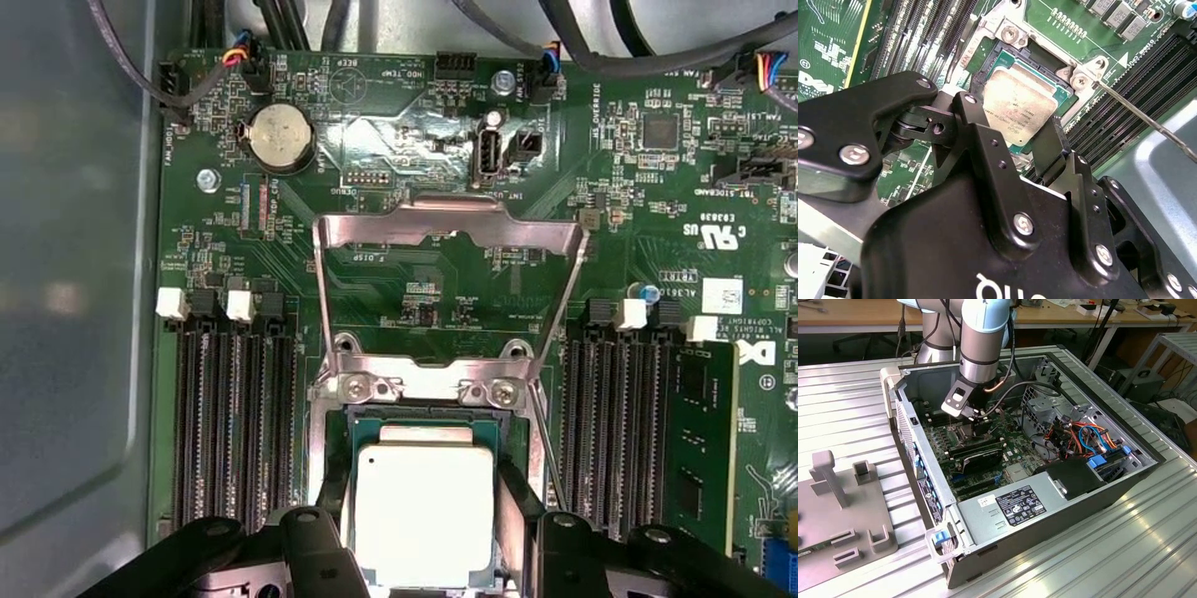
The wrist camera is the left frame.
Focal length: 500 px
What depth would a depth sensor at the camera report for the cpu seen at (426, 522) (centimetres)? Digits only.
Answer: 15.1
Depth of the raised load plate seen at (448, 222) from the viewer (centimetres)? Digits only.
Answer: 15.8
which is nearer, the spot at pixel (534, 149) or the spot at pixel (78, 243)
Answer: spot at pixel (78, 243)
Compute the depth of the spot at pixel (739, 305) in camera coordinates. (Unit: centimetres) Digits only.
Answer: 16.3
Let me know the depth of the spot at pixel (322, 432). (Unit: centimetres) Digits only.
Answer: 16.2
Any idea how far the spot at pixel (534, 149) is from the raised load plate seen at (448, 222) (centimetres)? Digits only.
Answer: 3.5
